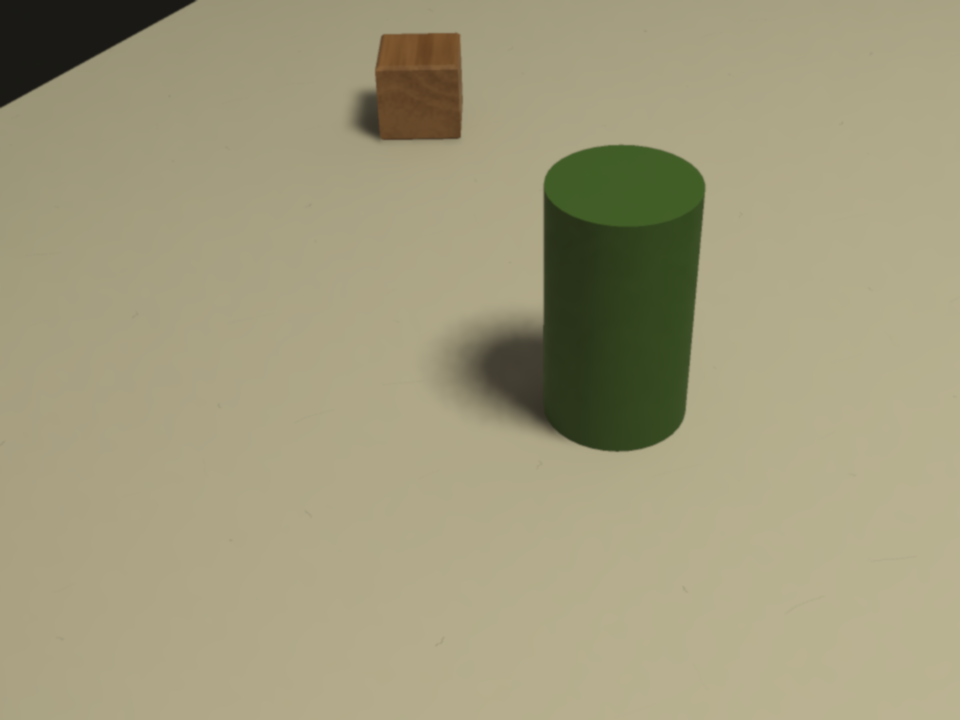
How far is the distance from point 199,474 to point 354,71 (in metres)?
0.283

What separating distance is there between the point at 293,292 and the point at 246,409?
67 millimetres

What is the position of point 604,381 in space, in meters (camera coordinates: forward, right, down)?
(0.397, 0.037, 0.006)

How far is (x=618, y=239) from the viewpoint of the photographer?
0.366 m

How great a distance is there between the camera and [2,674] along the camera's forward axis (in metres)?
0.351

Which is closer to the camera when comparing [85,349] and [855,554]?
[855,554]

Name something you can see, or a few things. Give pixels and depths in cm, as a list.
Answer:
- cylinder (619, 294): 37.7 cm

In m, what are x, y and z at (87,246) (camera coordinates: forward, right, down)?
(0.516, -0.153, -0.044)

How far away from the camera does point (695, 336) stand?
0.459 metres

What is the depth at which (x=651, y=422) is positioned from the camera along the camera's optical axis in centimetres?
40.9

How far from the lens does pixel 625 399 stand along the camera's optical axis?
40.0 centimetres

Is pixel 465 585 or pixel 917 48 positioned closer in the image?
pixel 465 585

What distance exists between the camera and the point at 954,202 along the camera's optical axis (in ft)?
1.720

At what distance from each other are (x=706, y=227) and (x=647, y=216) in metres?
0.154

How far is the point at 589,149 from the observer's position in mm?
397

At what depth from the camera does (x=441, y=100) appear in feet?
1.850

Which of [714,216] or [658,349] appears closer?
[658,349]

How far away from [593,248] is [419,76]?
215mm
